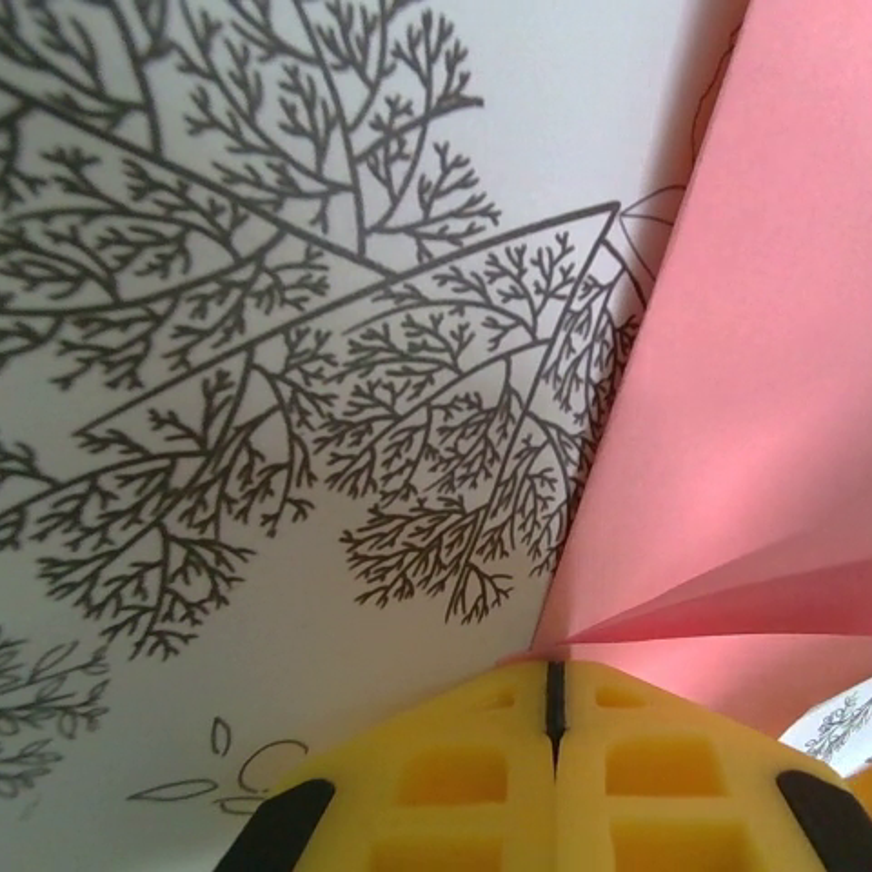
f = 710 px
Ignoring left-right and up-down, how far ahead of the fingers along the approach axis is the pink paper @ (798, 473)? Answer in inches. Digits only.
1.0
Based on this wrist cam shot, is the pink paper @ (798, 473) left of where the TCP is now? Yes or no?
no
